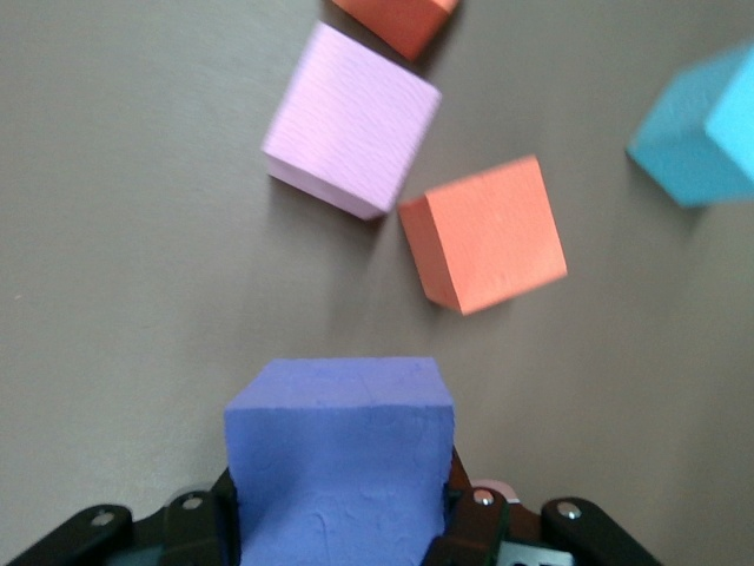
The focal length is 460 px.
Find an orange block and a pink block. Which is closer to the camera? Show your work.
Orange block: pixel (485, 234), depth: about 22.2 cm
Pink block: pixel (352, 119), depth: about 20.0 cm
Comparison: 20.0 < 22.2
Closer: pink block
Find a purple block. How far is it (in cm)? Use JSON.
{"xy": [339, 448], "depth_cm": 12.1}
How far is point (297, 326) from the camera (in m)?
0.266
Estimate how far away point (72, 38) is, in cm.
22.8
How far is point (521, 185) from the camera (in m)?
0.223
